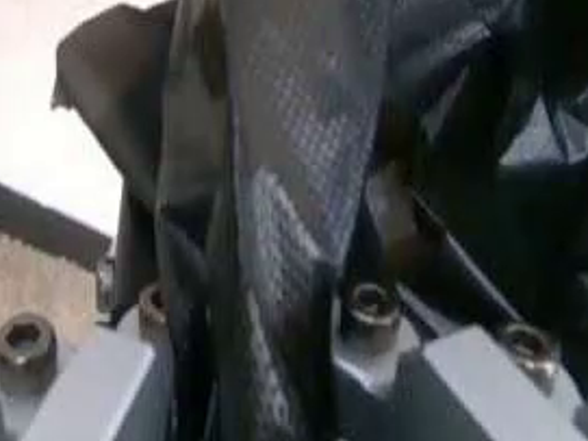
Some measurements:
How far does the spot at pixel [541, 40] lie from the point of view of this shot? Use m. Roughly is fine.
0.15 m
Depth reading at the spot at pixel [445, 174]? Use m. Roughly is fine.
0.16 m
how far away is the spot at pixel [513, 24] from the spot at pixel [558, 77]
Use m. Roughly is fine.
0.02 m
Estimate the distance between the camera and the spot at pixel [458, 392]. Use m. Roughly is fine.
0.08 m
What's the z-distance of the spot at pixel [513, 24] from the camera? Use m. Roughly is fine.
0.15 m
